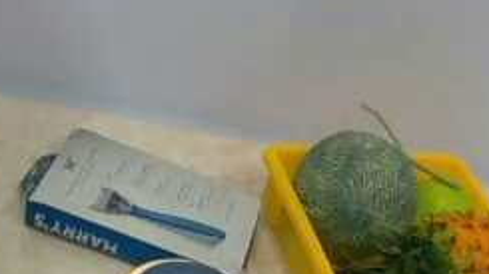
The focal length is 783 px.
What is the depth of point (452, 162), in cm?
86.1
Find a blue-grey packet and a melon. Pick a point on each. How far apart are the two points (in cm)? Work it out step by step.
Blue-grey packet: pixel (142, 206), depth ≈ 68.7 cm
Melon: pixel (356, 186), depth ≈ 69.5 cm
Offset in the image plane ≈ 18.9 cm
Depth offset = 69.5 − 68.7 = 0.8 cm
Total distance = √(offset in the image plane² + depth offset²) = √(18.9² + 0.8²) = 18.9 cm
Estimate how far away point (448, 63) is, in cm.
84.7
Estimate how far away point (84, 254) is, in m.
0.672
